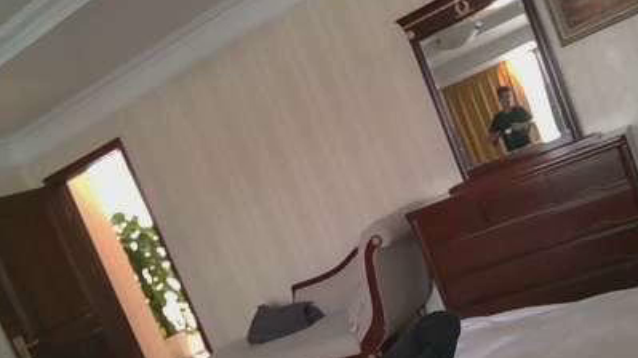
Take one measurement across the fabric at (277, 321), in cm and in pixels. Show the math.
True span ≈ 47.2 cm
Edges: (249, 326), (324, 315)
Apparent span = √((324 − 249)² + (326 − 315)²) = 76 px
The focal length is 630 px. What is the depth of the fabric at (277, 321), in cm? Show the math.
Distance from the camera = focal length × true span ÷ apparent span = 630 × 47.2 ÷ 76 = 391.3 cm
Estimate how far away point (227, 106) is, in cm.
408.1
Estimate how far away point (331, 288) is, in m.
3.95
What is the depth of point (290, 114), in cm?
392.5
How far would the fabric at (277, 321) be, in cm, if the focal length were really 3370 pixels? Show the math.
Distance from the camera = focal length × true span ÷ apparent span = 3370 × 47.2 ÷ 76 = 2092.9 cm
